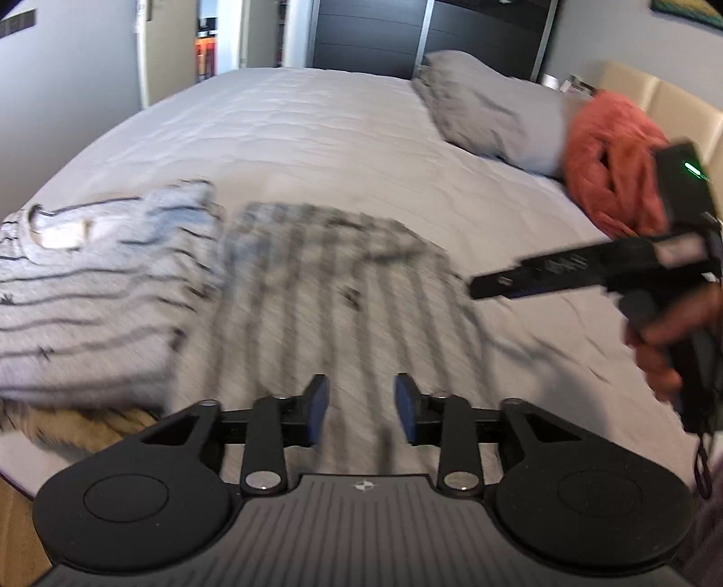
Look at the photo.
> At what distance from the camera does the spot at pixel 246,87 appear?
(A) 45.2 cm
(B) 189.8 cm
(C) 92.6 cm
C
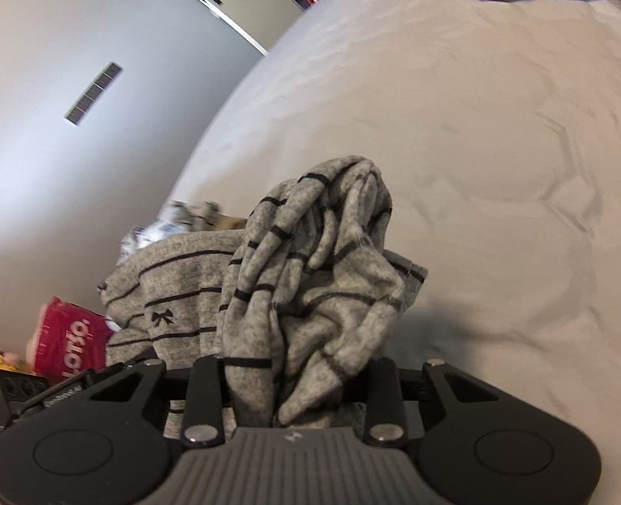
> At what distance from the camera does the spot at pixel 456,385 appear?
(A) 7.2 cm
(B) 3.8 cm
A
